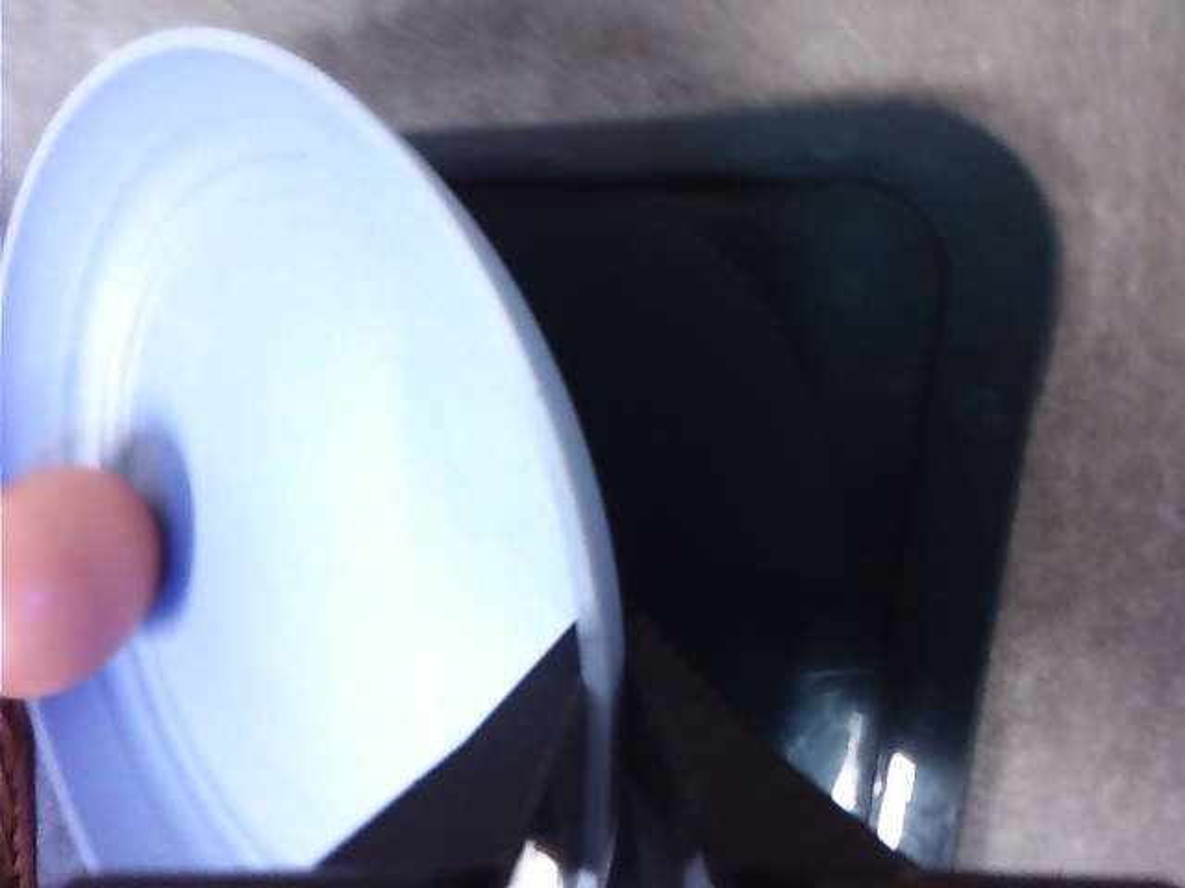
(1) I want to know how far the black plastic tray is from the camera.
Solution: 0.127 m.
